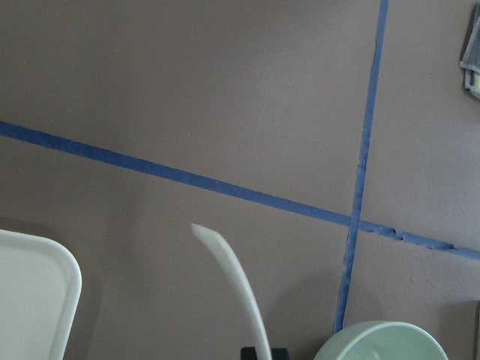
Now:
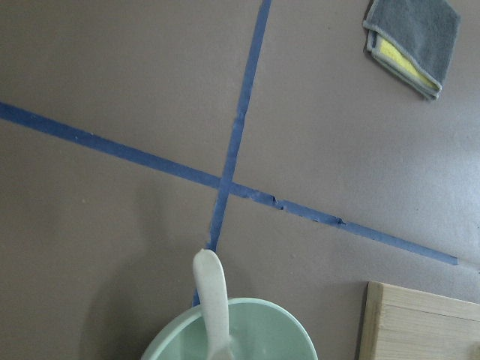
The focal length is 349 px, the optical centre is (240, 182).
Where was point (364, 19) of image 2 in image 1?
[461, 60]
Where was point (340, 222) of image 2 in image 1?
[452, 247]
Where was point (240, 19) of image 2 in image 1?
[356, 80]
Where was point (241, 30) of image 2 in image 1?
[358, 89]
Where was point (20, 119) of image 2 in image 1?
[209, 185]
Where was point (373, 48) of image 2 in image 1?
[472, 86]
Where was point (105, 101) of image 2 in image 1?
[263, 164]
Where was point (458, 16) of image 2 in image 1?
out of view
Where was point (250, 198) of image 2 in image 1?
[375, 232]
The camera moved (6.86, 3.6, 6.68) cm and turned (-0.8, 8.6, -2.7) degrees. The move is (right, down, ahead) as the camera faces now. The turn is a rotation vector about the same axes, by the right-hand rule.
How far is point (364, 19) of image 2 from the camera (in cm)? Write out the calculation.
In image 1: (461, 60)
Lens distortion: small
Corrected for the turn = (461, 60) rotated by (0.8, -8.6, 2.7) degrees = (399, 73)
Parallax in y = 73 - 19 = 54 px
Pixels from centre = 73 - 182 = -109 px
Depth = (focal length * move down - pixels from centre * move ahead) / parallax = (349 * 3.6 - (-109) * 6.68) / 54 = (1256.4 - (-728.12)) / 54 = 1984.52 / 54 = 36.8 cm
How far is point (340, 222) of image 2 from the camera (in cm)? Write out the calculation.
In image 1: (452, 247)
Lens distortion: small
Corrected for the turn = (452, 247) rotated by (0.8, -8.6, 2.7) degrees = (383, 245)
Parallax in x = 383 - 340 = 43 px
Pixels from centre = 383 - 240 = 143 px
Depth = (focal length * move right - pixels from centre * move ahead) / parallax = (349 * 6.86 - 143 * 6.68) / 43 = (2394.14 - 955.24) / 43 = 1438.9 / 43 = 33.5 cm
